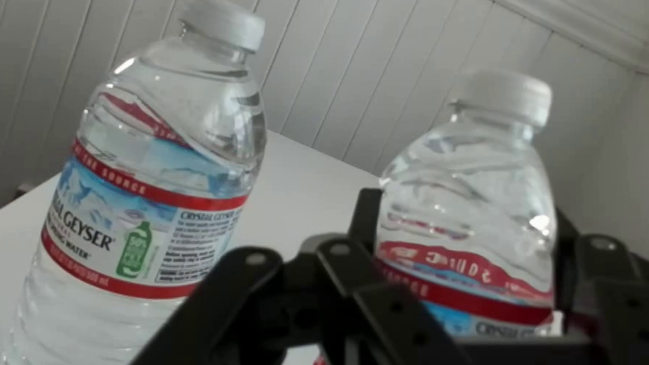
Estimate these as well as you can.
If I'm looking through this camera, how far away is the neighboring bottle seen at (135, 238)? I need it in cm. Maybe 17.6 centimetres.
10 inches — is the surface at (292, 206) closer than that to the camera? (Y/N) N
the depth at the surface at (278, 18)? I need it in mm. Around 1156 millimetres.
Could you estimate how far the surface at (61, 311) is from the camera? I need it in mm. About 188 millimetres from the camera.
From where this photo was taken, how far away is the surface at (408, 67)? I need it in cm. Roughly 119.9 centimetres.
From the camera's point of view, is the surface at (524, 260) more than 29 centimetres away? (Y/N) N
